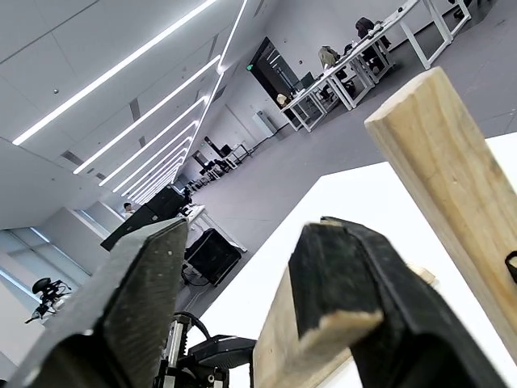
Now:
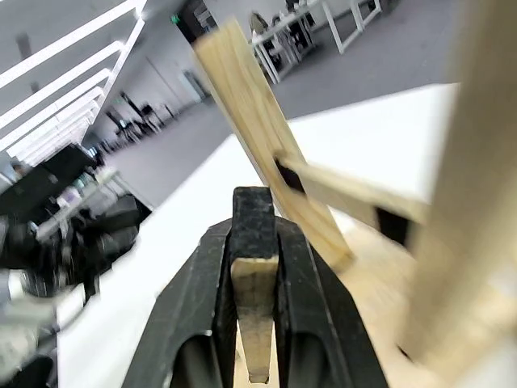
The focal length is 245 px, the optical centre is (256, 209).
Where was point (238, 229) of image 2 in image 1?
on the gripper
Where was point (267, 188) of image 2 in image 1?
moved
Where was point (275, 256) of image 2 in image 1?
on the gripper
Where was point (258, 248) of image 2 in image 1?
on the gripper
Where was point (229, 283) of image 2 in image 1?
on the gripper
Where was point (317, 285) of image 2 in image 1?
on the gripper
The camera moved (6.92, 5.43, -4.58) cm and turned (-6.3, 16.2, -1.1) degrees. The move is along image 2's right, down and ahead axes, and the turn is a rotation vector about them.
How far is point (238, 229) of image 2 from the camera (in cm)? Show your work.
In image 1: it moves with the camera, so can't triangulate
Depth: about 7.1 cm
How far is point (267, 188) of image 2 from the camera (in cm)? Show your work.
In image 1: it moved, so can't triangulate
Depth: about 9.2 cm
